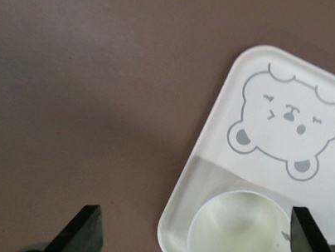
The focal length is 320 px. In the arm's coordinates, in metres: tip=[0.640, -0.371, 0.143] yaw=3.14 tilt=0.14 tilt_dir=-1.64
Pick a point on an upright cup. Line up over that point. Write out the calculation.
Upright cup: at (241, 240)
Where the gripper would land: (205, 175)
Offset right in the image ≈ 0.032 m
Offset up in the image ≈ -0.062 m
Image right, in the arm's axes = (cos(yaw), sin(yaw)) = (cos(3.14), sin(3.14)) = (-1.000, 0.002)
Image up, in the arm's axes = (-sin(yaw), cos(yaw)) = (-0.002, -1.000)
Move = offset right · image right + offset up · image up = 0.032 · (-1.000, 0.002) + (-0.062) · (-0.002, -1.000) = (-0.032, 0.062) m
Target = tip + move = (0.640, -0.371) + (-0.032, 0.062) = (0.608, -0.309) m
Distance to move = √((-0.032)² + 0.062²) = 0.070 m
Lined up before moving (within 0.02 m)? 0.070 ≥ 0.02, so no
